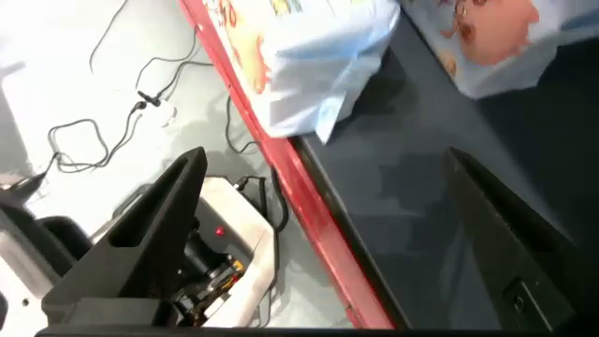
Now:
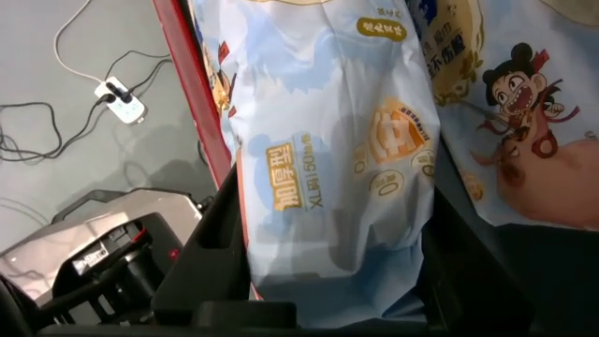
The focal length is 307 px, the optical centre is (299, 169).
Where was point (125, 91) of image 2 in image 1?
[154, 96]
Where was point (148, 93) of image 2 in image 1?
[174, 94]
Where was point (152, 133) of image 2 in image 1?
[183, 130]
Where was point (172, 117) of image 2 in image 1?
[199, 113]
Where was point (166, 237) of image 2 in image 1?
[211, 218]
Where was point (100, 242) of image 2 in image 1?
hidden
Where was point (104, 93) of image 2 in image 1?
[136, 101]
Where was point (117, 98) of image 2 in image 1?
[148, 104]
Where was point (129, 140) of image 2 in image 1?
[164, 140]
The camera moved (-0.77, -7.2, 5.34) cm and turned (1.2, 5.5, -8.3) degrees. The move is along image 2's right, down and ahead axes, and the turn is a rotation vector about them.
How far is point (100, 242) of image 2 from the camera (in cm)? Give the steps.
Match in image 1: hidden, so can't triangulate
Depth by eye ≈ 86.8 cm
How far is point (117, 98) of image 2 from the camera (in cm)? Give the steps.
Match in image 1: (148, 104)
Lens distortion: small
Without the rotation = (148, 104) rotated by (-1.2, -5.5, 8.3) degrees = (122, 83)
Shift in y = 83 − 98 = -15 px
Pixels from centre = 83 − 169 = -86 px
Depth = (focal length × move down − pixels from centre × move ahead) ÷ shift = (307 × (-7.2) − (-86) × 5.34) ÷ (-15) = (-2210.4 − (-459.24)) ÷ (-15) = -1751.16 ÷ (-15) = 116.7 cm
